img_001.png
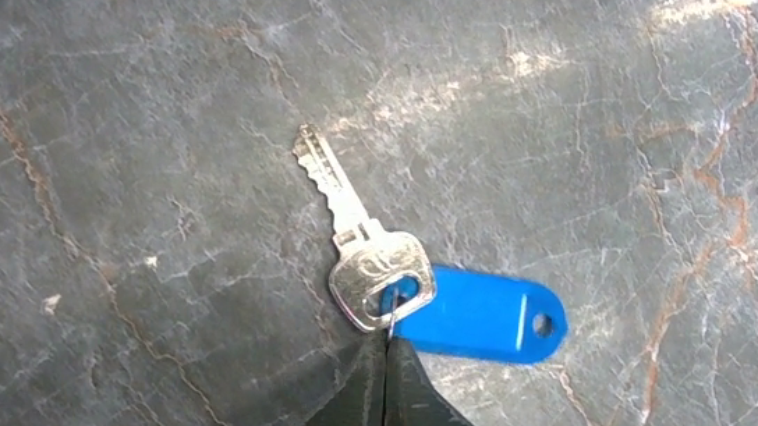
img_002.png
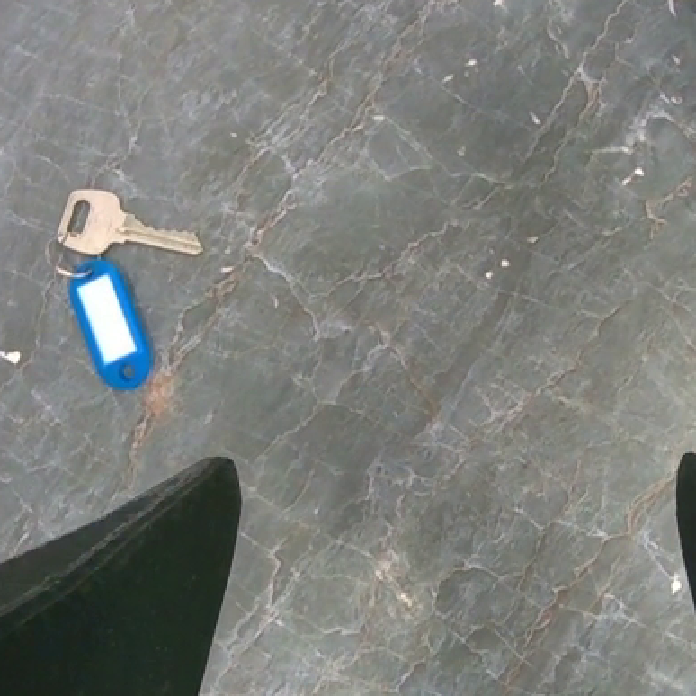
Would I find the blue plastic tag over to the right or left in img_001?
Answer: Right.
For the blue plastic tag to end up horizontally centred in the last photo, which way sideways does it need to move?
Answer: Right.
